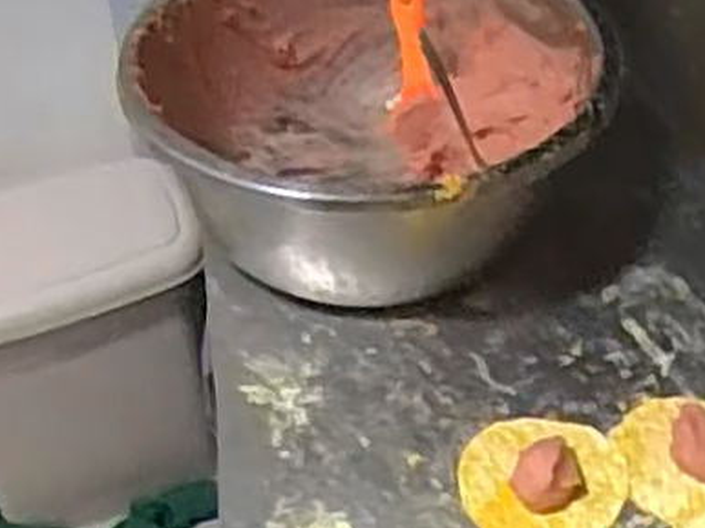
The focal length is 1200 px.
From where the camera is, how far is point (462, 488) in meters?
0.62

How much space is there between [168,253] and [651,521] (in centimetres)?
76.8

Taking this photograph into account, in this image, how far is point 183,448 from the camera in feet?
4.75

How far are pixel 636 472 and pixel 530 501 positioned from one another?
0.197 ft

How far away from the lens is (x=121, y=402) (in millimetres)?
1469

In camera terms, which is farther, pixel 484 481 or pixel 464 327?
pixel 464 327

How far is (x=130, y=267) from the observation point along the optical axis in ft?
4.23

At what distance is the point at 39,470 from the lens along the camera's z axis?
1.54 metres

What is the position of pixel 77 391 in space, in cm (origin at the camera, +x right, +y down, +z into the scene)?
(-34.1, 15.8, 149.9)

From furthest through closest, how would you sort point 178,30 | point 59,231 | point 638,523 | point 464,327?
point 59,231
point 178,30
point 464,327
point 638,523

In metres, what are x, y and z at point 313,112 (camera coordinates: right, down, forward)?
(-0.028, -0.108, 0.854)

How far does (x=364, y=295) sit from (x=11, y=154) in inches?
35.94

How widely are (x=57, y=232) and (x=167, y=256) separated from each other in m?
0.25

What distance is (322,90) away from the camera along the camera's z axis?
2.743ft

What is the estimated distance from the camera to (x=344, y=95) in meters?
0.84

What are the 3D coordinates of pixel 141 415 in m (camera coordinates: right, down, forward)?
(-0.254, 0.182, 1.459)

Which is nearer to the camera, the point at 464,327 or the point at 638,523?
the point at 638,523

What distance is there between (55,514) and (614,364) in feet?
3.41

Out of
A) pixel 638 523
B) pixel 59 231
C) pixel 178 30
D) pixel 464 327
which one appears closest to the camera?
pixel 638 523

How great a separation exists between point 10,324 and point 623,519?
2.866ft

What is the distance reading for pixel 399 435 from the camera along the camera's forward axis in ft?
2.11

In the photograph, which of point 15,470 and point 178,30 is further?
point 15,470

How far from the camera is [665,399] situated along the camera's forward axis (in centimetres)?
64.8
